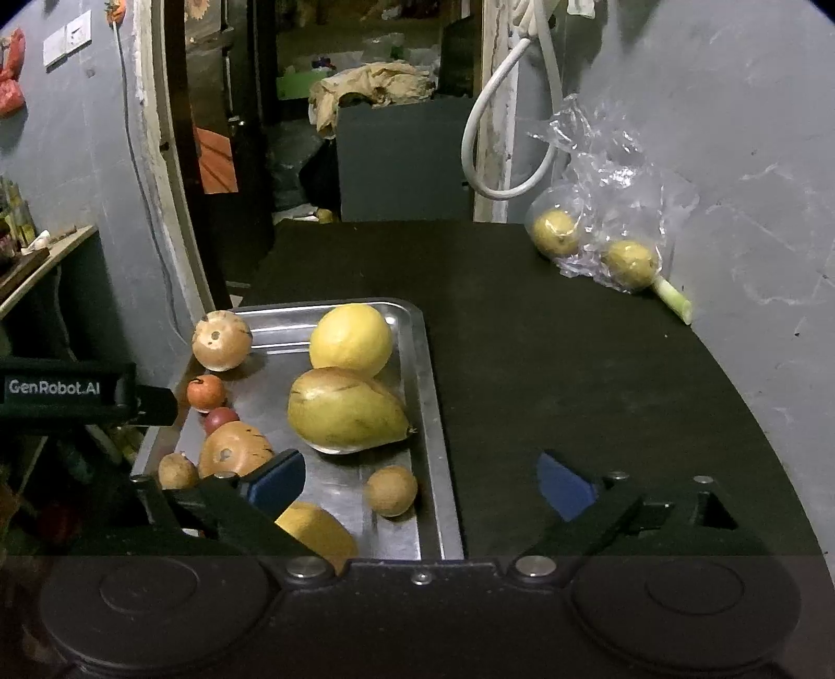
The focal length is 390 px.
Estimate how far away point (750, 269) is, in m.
0.256
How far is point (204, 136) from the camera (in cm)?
124.2
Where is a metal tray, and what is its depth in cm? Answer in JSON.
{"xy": [427, 531], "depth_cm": 19.4}
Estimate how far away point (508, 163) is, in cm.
70.7
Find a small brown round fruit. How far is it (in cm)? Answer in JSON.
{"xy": [392, 487], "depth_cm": 19.8}
